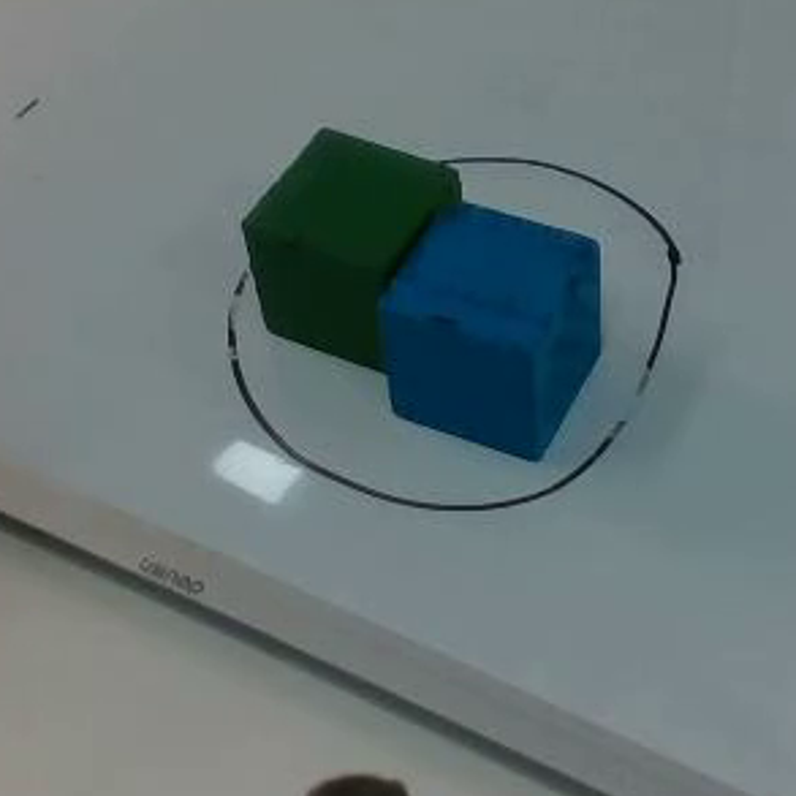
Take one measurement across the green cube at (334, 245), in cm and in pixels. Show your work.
Physical span ≈ 6.5 cm
Edges: (292, 338), (379, 148)
Apparent span = √((379 - 292)² + (338 - 148)²) = 209 px
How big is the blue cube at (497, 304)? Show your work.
Physical span ≈ 6.6 cm
Edges: (455, 432), (525, 221)
Apparent span = √((525 - 455)² + (432 - 221)²) = 222 px
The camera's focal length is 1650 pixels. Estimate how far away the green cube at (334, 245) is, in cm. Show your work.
Distance from the camera = focal length × physical span / apparent span = 1650 × 6.5 / 209 = 51.3 cm
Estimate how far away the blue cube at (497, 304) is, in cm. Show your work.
Distance from the camera = focal length × physical span / apparent span = 1650 × 6.6 / 222 = 49.1 cm
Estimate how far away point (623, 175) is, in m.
0.577
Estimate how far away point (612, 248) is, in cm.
55.3
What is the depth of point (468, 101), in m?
0.608
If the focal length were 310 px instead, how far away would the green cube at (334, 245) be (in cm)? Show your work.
Distance from the camera = focal length × physical span / apparent span = 310 × 6.5 / 209 = 9.6 cm
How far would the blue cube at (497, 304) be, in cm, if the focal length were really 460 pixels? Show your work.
Distance from the camera = focal length × physical span / apparent span = 460 × 6.6 / 222 = 13.7 cm
